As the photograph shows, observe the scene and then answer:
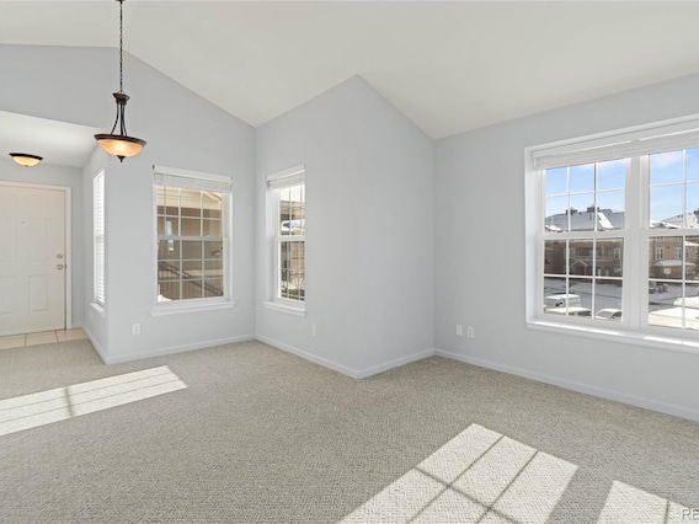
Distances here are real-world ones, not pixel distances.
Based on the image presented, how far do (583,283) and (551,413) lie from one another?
4.16 feet

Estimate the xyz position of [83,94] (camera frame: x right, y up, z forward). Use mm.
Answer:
(-2692, 1703, 4007)

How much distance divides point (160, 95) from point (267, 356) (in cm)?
319

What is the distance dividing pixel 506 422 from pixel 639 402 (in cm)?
115

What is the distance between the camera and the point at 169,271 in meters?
4.73

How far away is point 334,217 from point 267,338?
2025mm

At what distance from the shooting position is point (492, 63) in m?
3.07

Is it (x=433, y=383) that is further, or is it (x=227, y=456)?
(x=433, y=383)

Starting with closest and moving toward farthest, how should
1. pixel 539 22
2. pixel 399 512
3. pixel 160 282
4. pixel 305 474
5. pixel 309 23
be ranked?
pixel 399 512
pixel 305 474
pixel 539 22
pixel 309 23
pixel 160 282

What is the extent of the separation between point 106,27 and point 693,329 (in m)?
5.68

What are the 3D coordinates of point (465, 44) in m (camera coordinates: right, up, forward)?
(0.92, 1.71, 2.97)

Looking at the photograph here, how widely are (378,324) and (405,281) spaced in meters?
0.58

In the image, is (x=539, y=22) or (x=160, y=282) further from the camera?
(x=160, y=282)

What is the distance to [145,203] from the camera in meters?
4.44

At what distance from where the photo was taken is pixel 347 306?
375 centimetres

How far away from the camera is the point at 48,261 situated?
18.9ft

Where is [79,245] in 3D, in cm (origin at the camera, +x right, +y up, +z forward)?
(-408, 25, 599)

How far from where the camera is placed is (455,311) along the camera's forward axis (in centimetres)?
416

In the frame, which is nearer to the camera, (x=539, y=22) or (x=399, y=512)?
(x=399, y=512)

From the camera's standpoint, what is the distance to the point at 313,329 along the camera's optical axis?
4194 millimetres

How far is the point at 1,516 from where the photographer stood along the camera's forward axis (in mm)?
1855

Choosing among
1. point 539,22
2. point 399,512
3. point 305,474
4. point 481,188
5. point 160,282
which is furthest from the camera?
point 160,282

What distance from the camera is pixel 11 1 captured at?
3.05m
